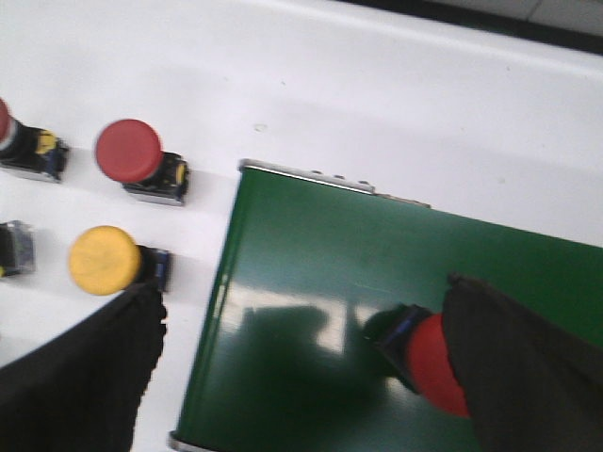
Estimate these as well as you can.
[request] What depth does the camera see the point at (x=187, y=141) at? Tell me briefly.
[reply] Looking through the camera, the point at (x=187, y=141) is about 346 millimeters away.
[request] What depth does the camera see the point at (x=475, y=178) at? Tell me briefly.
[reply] Looking through the camera, the point at (x=475, y=178) is about 341 millimeters away.
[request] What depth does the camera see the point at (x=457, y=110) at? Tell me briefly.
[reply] Looking through the camera, the point at (x=457, y=110) is about 353 millimeters away.
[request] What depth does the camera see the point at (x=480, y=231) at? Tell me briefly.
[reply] Looking through the camera, the point at (x=480, y=231) is about 260 millimeters away.
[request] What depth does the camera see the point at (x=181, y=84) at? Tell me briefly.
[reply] Looking through the camera, the point at (x=181, y=84) is about 357 millimeters away.
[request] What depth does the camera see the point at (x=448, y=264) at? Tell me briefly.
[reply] Looking through the camera, the point at (x=448, y=264) is about 256 millimeters away.
